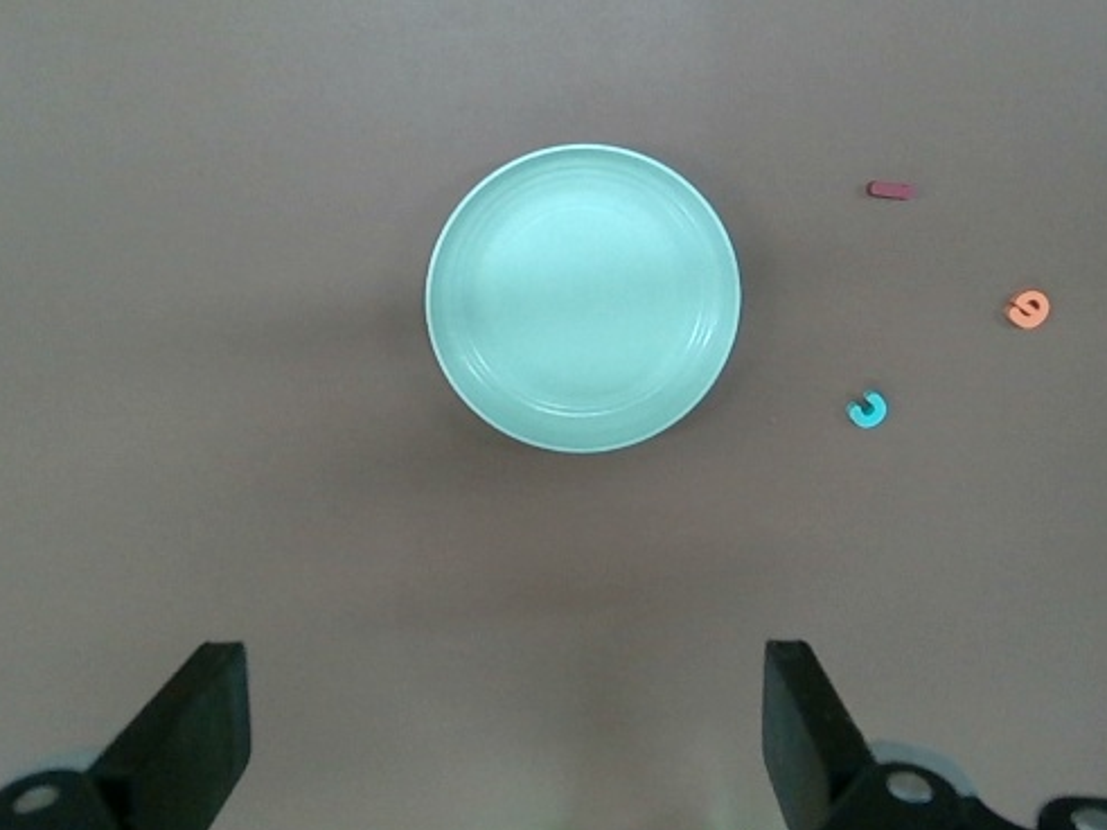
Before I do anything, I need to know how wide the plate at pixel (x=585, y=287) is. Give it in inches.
7.7 in.

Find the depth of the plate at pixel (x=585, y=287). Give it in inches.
22.5 in.

